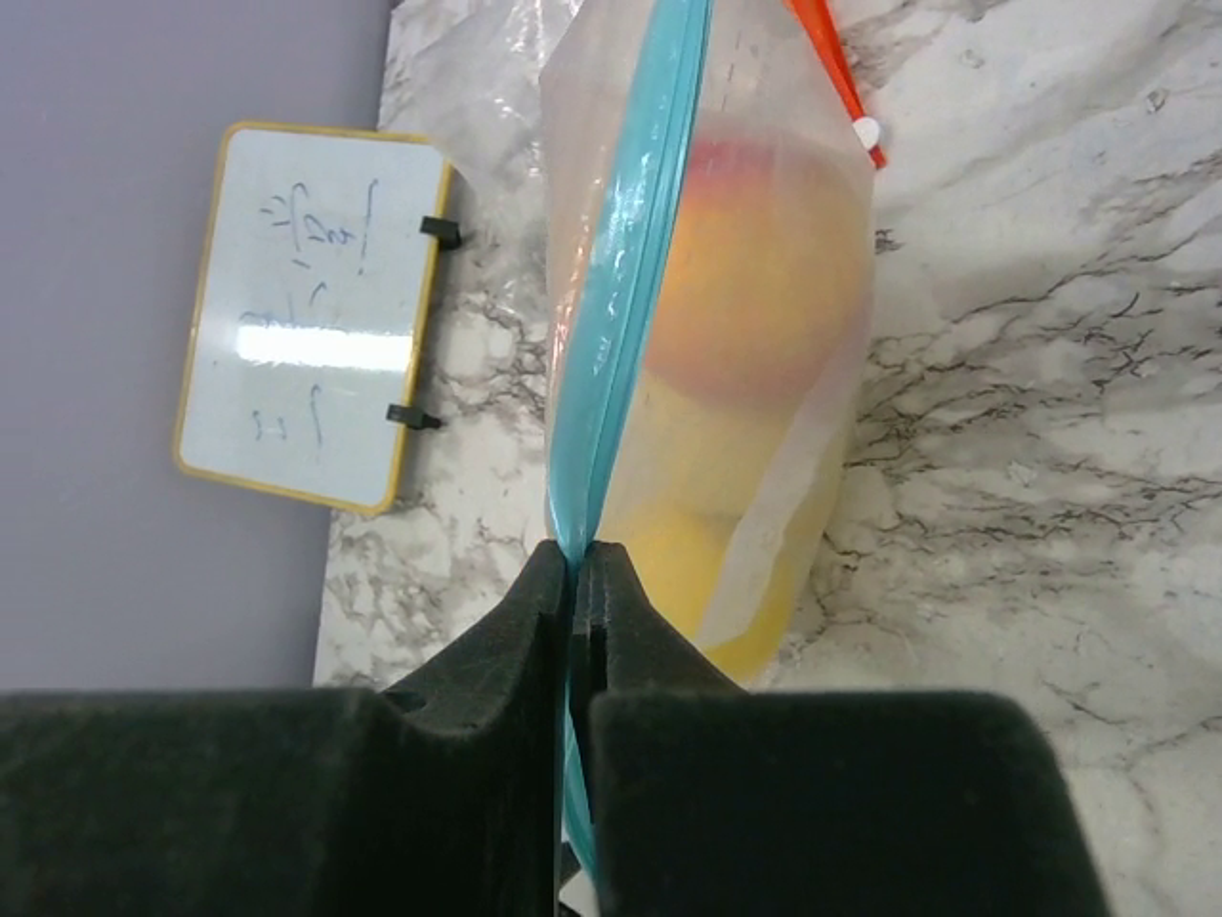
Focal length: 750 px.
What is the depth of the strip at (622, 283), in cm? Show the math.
Physical span ≈ 1.3 cm
Edge pixels: (588, 275), (659, 292)
Span in the image = sqrt((659 - 588)^2 + (292 - 275)^2) = 73 px
Depth = focal length * physical span / span in the image = 750 * 1.3 / 73 = 13.4 cm
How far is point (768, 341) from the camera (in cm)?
23.1
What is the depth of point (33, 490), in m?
0.590
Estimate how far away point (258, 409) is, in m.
0.614
